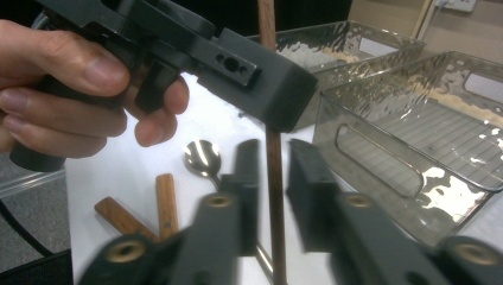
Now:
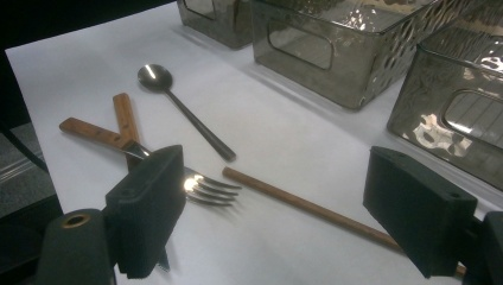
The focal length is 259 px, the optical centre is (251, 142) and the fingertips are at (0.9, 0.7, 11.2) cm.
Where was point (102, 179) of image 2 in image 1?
out of view
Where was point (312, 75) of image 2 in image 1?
[384, 193]
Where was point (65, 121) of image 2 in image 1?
[102, 201]
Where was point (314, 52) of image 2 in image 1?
[394, 175]
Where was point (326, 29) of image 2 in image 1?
[415, 159]
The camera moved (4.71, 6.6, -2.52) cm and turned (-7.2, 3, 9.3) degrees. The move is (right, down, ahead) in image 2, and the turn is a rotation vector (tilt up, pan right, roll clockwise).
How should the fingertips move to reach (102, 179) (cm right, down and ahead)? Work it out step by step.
Match in image 1: out of view, so can't triangulate
Depth by eye ≈ 20.8 cm
Right of the camera = (x − centre x) × depth / focal length = (102 − 251) × 20.8 / 259 = -12.0 cm
Down from the camera = (y − centre y) × depth / focal length = (179 − 142) × 20.8 / 259 = 3.0 cm
Offset = (right, down, depth) − fingertips = (-12.0, 3.0, 20.8) − (0.9, 0.7, 11.2) = (-12.9, 2.3, 9.6) cm
Between the fingers? no
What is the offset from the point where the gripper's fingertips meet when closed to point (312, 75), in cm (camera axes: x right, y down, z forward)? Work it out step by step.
Match in image 1: (384, 193)
Lens distortion: small
With the camera's turn undone = (384, 193) rotated by (7.2, -3, -9.3) degrees = (370, 139)
Disparity in y = 139 − 75 = 64 px
Pixels from centre = 139 − 142 = -3 px
Depth = (focal length × move down − pixels from centre × move ahead) / disparity = (259 × 6.6 − (-3) × (-2.52)) / 64 = (1709.4 − 7.56) / 64 = 1701.84 / 64 = 26.6 cm
Right of the camera = (x − centre x) × depth / focal length = (312 − 251) × 26.6 / 259 = 6.3 cm
Down from the camera = (y − centre y) × depth / focal length = (75 − 142) × 26.6 / 259 = -6.9 cm
Offset = (right, down, depth) − fingertips = (6.3, -6.9, 26.6) − (0.9, 0.7, 11.2) = (5.4, -7.6, 15.4) cm
Between the fingers? no
